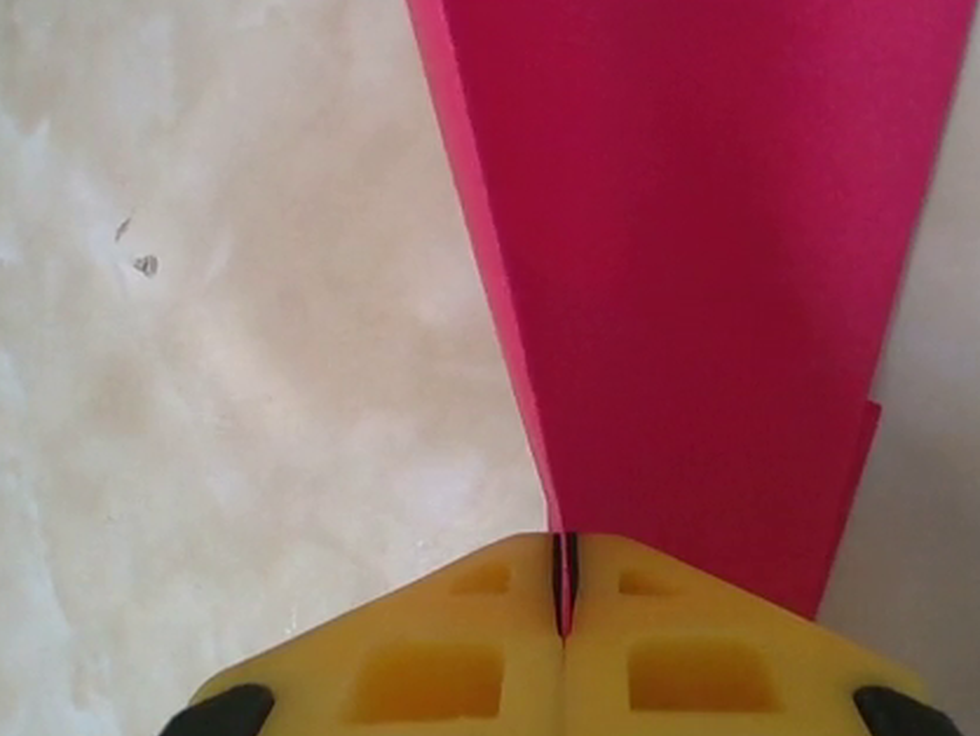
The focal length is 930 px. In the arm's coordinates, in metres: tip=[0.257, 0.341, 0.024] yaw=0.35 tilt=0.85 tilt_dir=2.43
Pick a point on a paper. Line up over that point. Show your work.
Paper: at (704, 87)
Where the gripper would land: (627, 574)
Error right in the image ≈ 0.014 m
Error up in the image ≈ 0.056 m
Image right, in the arm's axes = (cos(yaw), sin(yaw)) = (cos(0.35), sin(0.35)) = (0.939, 0.343)
Image up, in the arm's axes = (-sin(yaw), cos(yaw)) = (-0.343, 0.939)
Move = error right · image right + error up · image up = 0.014 · (0.939, 0.343) + 0.056 · (-0.343, 0.939) = (-0.006, 0.057) m
Goal = tip + move = (0.257, 0.341) + (-0.006, 0.057) = (0.251, 0.398) m
Length of the move = √((-0.006)² + 0.057²) = 0.057 m
Already lined up (within 0.02 m)? 0.057 ≥ 0.02, so no
